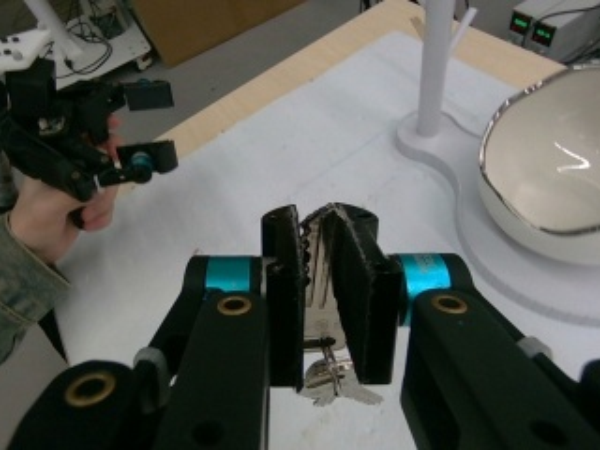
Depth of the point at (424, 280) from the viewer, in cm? 8.1 centimeters.
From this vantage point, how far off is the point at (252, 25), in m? 1.843 meters.
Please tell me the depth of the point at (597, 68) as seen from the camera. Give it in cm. 28.3 centimeters.
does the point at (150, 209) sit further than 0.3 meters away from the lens Yes.
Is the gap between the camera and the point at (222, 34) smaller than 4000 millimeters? Yes.
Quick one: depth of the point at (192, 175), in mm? 451 millimeters.
